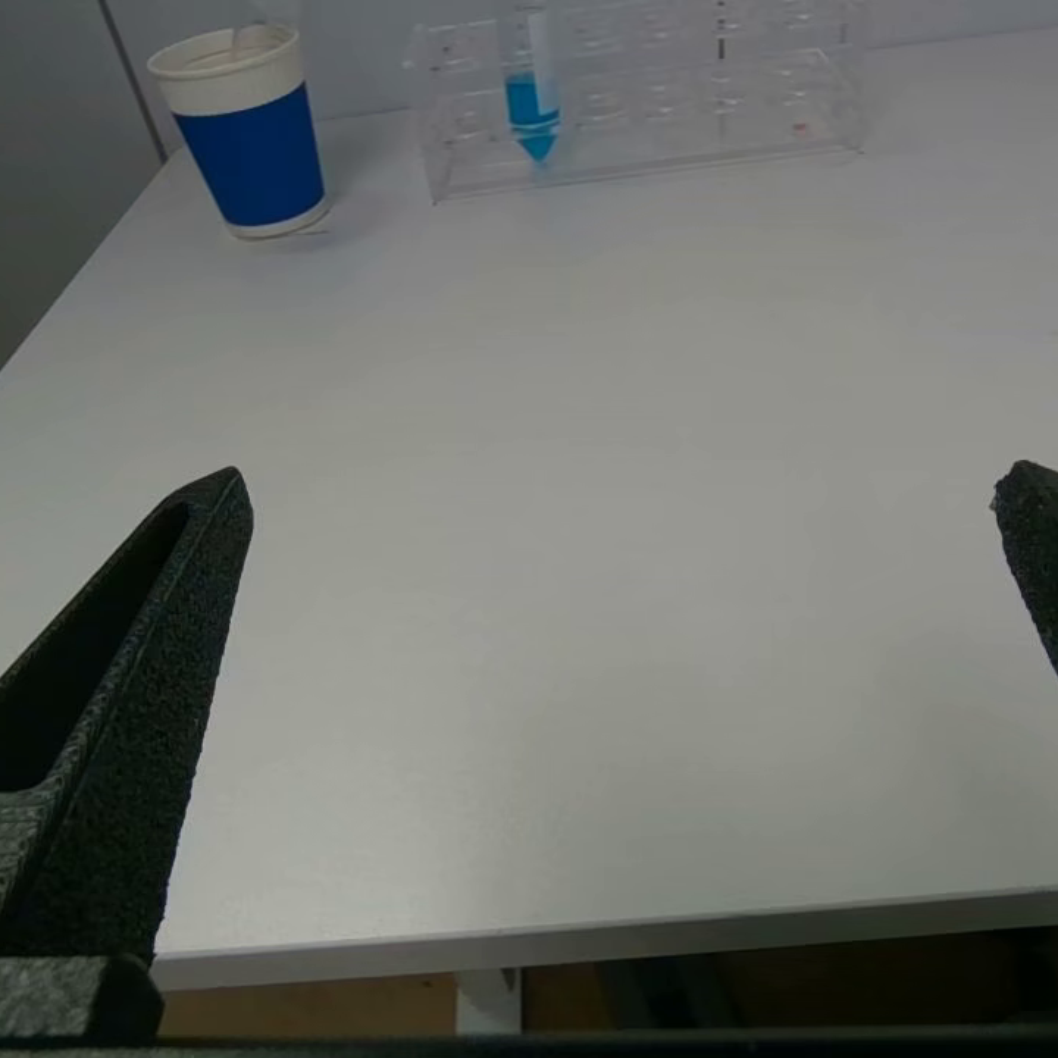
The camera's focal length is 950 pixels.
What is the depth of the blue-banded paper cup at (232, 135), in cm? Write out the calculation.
Physical size ≈ 6.3 cm
Edges: (187, 143), (311, 122)
Size in pixels = √((311 - 187)² + (143 - 122)²) = 126 px
Distance from the camera = focal length × physical size / size in pixels = 950 × 6.3 / 126 = 47.5 cm
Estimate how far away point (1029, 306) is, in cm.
37.3
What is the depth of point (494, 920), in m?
0.222
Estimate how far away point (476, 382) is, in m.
0.384
